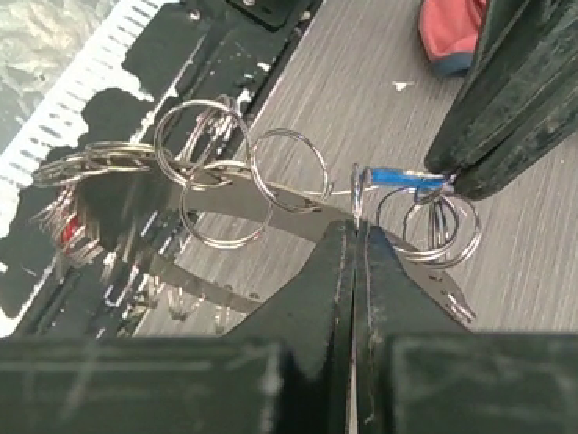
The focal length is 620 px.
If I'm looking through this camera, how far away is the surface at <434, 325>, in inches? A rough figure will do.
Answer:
3 in.
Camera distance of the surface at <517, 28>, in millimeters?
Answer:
131 mm.
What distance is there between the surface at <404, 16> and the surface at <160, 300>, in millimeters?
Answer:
344 mm.
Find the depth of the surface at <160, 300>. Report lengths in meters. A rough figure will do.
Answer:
0.45 m.
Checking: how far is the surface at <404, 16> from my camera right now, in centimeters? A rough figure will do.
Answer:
57 cm.
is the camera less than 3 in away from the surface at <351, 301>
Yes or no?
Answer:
No.
